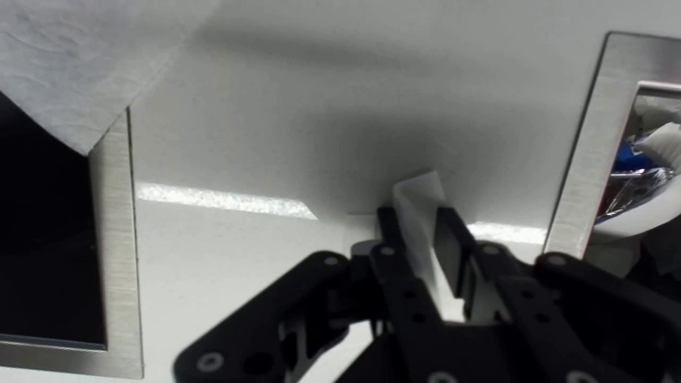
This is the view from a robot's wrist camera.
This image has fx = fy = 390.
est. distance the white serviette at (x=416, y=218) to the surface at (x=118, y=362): 0.168 m
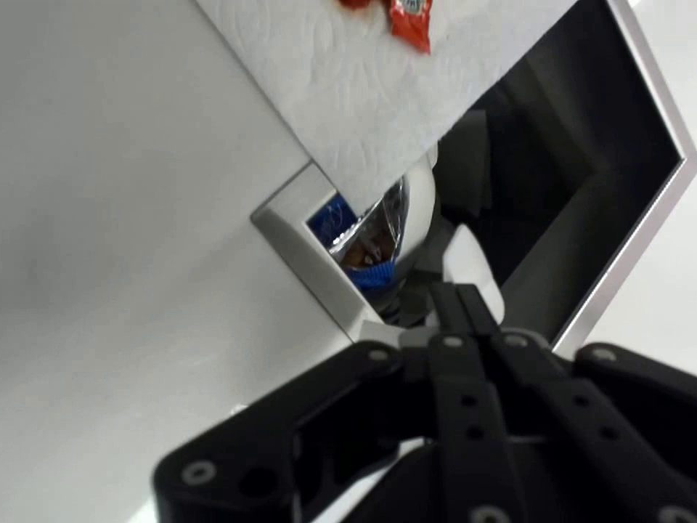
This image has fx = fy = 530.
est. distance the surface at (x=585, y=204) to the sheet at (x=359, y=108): 0.247 m
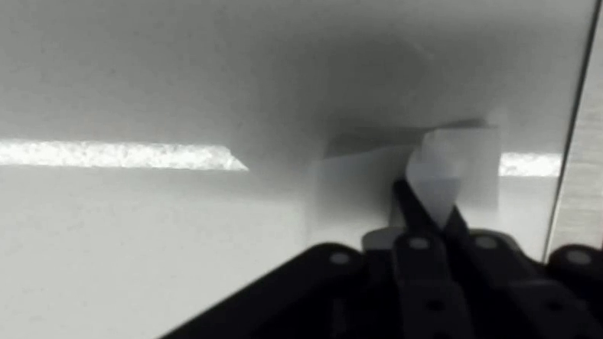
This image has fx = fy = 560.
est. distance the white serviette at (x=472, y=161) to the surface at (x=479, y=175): 0.005 m
